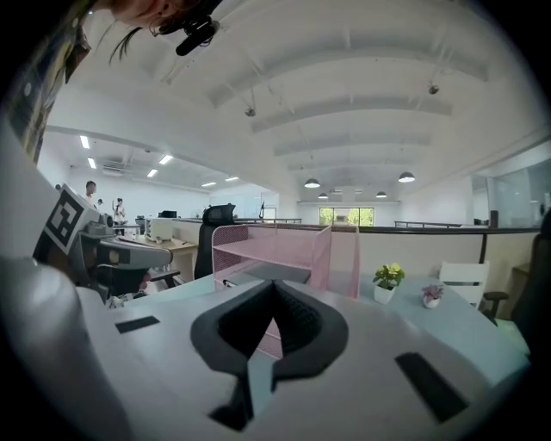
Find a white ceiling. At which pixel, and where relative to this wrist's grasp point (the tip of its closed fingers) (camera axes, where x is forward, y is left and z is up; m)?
(344, 103), offset (2.060, -1.553, 2.635)

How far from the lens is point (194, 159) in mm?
2223

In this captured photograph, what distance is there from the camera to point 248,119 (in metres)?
2.76

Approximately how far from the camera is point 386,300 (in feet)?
1.06

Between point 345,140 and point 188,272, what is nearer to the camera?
point 188,272

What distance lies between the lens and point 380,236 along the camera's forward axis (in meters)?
0.57

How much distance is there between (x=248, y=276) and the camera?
0.926 feet

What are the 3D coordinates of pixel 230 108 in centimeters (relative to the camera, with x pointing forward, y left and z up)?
(228.9, 101.0, 243.9)

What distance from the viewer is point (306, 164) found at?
14.982ft

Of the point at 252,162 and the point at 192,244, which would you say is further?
the point at 252,162

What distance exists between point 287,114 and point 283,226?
3127 millimetres

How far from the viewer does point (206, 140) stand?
7.645ft

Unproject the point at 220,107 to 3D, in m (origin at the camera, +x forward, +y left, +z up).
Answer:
(2.212, 1.205, 2.430)

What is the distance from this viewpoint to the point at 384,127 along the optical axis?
2.40 metres

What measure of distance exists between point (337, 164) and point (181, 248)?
4.87 meters

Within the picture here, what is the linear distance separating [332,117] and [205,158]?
10.277 feet

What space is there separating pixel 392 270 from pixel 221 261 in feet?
1.78

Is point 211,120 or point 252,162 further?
point 252,162
